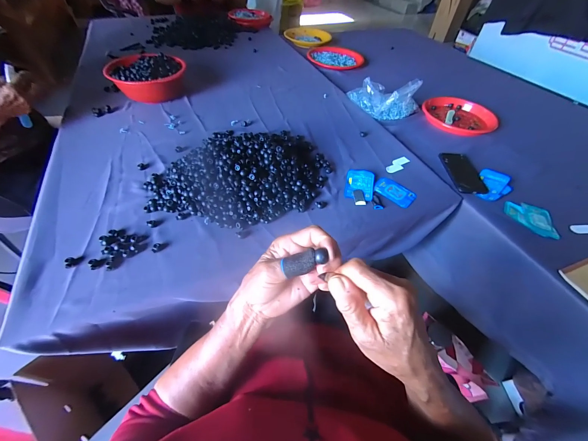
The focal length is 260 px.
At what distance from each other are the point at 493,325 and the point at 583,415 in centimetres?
20.2

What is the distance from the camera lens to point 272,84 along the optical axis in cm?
96.3

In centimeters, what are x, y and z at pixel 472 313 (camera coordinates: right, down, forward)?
(49.4, 25.6, 70.7)

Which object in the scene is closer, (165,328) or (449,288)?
(165,328)

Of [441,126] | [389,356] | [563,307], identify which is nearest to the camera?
[389,356]

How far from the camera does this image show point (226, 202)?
0.536m

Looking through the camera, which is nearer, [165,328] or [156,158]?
[165,328]

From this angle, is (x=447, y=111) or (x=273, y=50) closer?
(x=447, y=111)

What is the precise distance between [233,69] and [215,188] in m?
0.728

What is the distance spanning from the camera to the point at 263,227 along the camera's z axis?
0.532m

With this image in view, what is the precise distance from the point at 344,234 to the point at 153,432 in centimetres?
41.7

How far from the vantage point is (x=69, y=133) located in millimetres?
711

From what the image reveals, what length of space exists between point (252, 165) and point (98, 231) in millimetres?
335

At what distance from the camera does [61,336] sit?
39.9 centimetres

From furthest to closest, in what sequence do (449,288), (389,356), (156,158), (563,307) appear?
(449,288) → (156,158) → (563,307) → (389,356)

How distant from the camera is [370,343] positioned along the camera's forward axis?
0.677ft

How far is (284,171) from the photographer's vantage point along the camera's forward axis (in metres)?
0.583

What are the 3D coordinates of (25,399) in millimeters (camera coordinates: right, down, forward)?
(-575, 382, 547)

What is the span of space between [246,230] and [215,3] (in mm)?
1642

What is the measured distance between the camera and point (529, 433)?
0.581 metres

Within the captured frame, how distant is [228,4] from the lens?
150.8 centimetres

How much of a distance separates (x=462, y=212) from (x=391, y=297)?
22.07 inches

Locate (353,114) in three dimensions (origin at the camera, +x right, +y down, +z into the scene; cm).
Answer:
(19.5, -34.6, 83.7)
